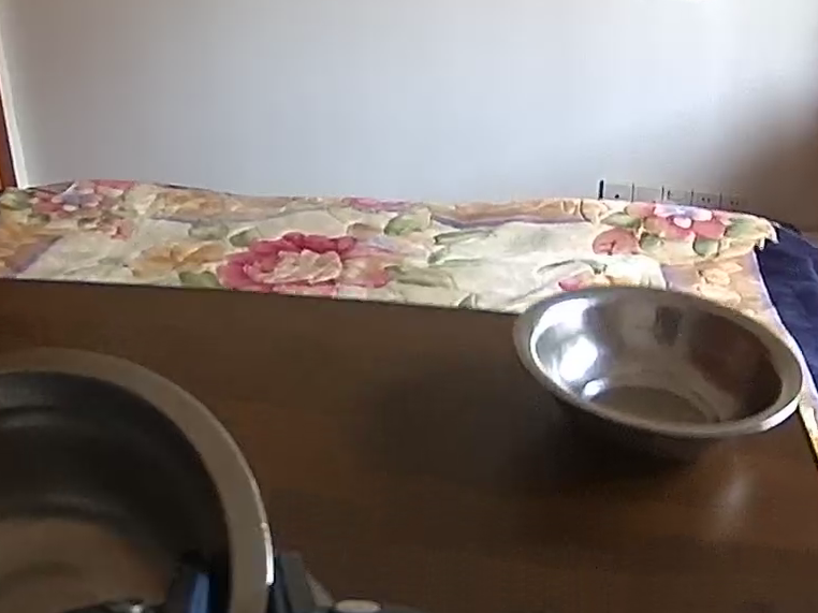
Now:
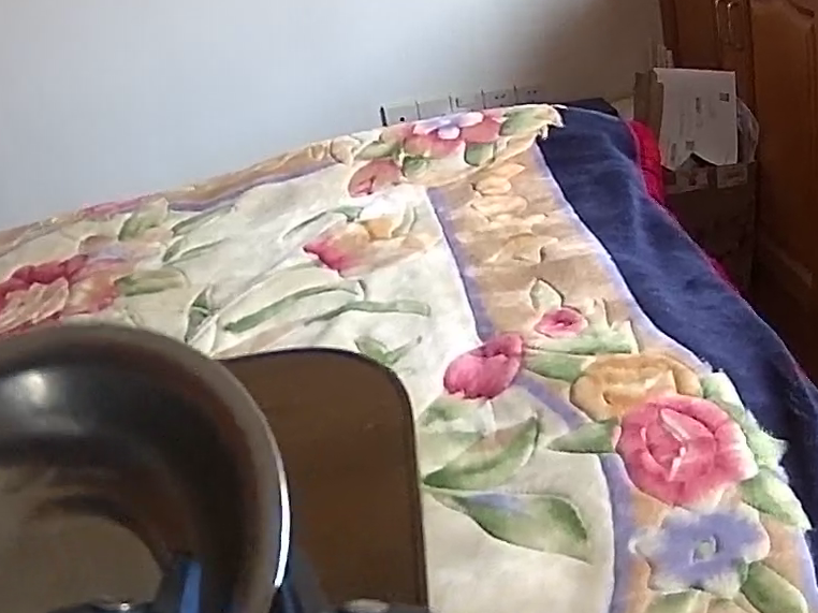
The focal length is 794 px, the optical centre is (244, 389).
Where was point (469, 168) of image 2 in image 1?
[696, 256]
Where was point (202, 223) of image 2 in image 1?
[462, 240]
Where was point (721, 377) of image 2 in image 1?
out of view
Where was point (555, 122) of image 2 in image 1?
[771, 237]
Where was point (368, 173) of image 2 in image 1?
[611, 237]
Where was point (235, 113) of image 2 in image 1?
[472, 150]
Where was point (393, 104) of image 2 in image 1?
[612, 181]
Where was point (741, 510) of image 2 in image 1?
out of view
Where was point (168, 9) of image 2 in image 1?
[436, 39]
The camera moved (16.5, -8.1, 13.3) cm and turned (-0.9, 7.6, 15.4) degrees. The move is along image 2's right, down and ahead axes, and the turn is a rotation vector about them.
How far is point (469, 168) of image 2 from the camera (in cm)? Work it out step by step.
In image 1: (696, 256)
Lens distortion: too large to triangulate
Depth by eye: about 98.2 cm
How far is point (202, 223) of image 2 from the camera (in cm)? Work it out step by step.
In image 1: (462, 240)
Lens distortion: too large to triangulate
Depth by eye: about 108.5 cm
